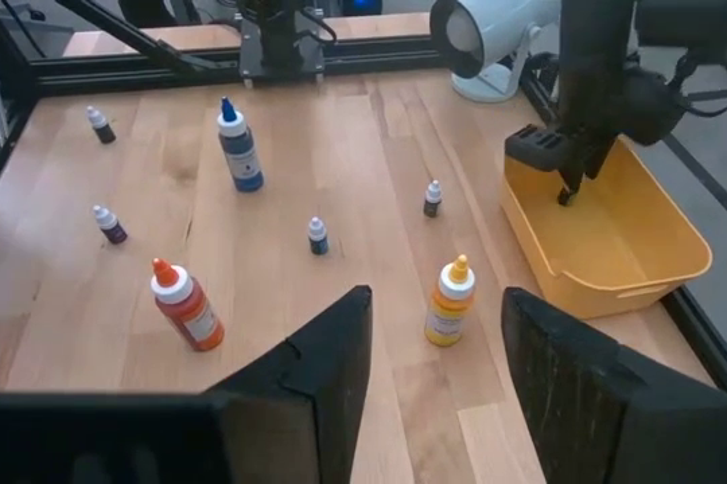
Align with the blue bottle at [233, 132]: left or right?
Left
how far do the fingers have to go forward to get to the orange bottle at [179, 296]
7.8 in
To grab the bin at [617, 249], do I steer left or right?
Right
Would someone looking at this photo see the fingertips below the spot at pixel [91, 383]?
No
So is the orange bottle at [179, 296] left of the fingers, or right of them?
Left
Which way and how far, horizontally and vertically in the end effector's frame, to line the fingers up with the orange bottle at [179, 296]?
Left by 7.0 in and down by 4.0 in
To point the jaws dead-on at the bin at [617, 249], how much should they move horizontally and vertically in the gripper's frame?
Right by 9.2 in and down by 4.9 in
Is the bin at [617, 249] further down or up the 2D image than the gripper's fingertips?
Up
